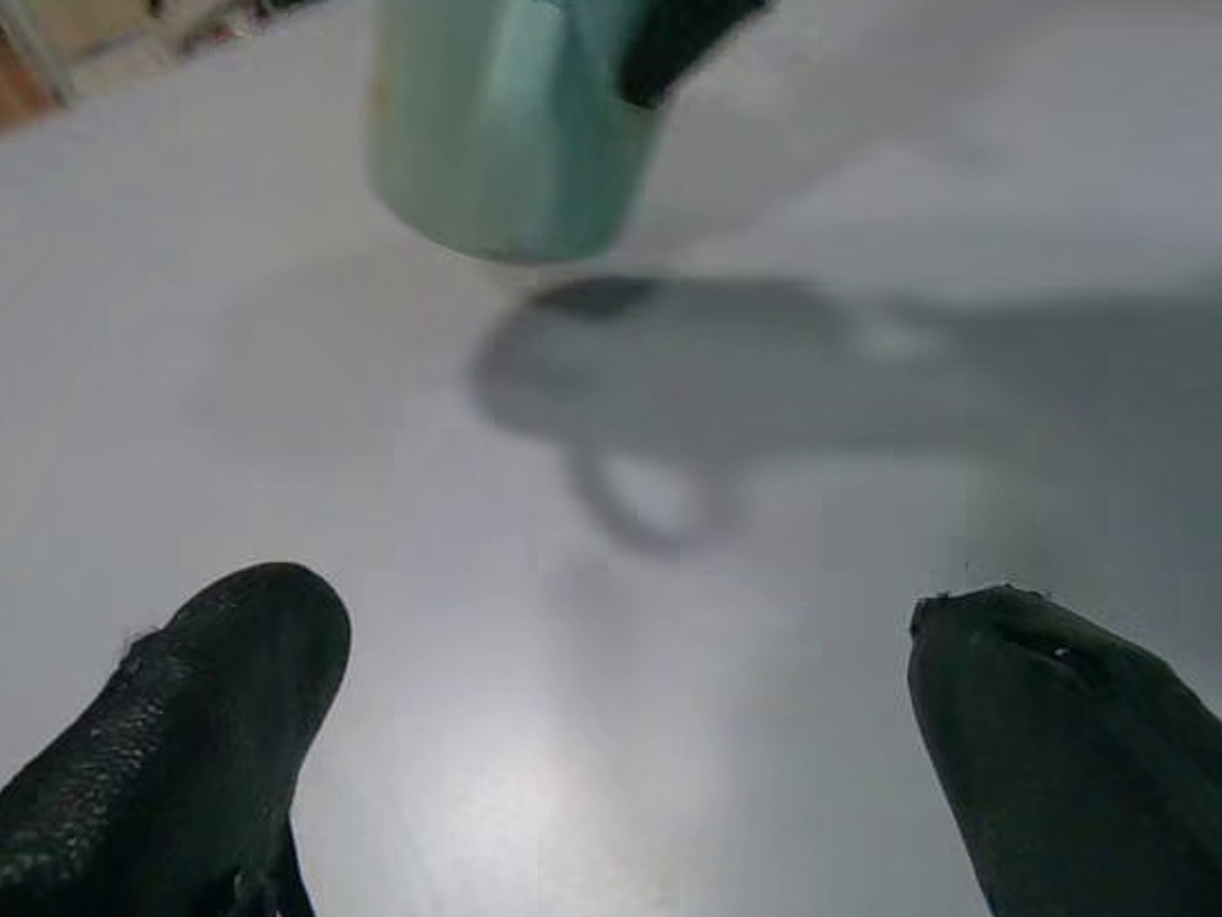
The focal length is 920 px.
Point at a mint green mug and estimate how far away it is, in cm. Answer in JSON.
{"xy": [509, 150], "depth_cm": 20.8}
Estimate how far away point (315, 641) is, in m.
0.096
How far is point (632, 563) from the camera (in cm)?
22.6
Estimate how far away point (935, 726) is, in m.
0.097
